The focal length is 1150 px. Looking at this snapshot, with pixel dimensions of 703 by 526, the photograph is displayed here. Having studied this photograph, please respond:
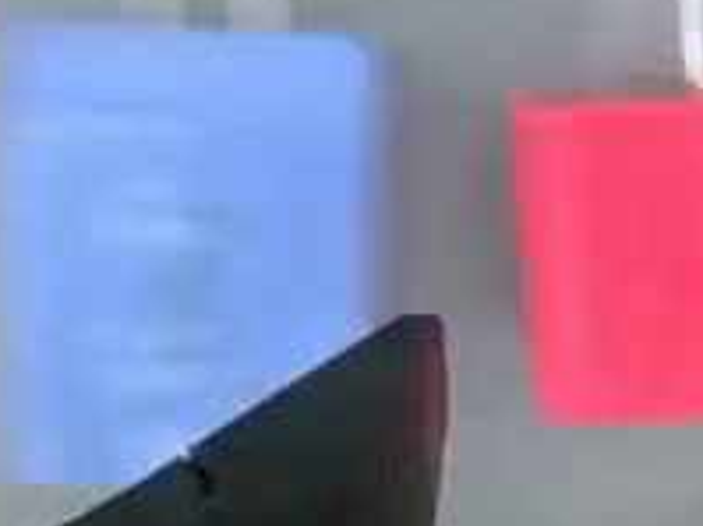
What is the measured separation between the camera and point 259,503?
0.237 feet

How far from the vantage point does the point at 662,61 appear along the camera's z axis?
0.535 feet

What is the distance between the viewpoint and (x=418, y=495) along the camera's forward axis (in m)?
0.097

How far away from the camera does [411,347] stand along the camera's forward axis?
98 millimetres

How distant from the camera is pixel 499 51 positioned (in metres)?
0.165

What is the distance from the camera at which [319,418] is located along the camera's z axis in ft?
0.277

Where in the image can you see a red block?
(662, 248)

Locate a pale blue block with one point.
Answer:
(178, 241)

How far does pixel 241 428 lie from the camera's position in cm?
8.4

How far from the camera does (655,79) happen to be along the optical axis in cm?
16.4
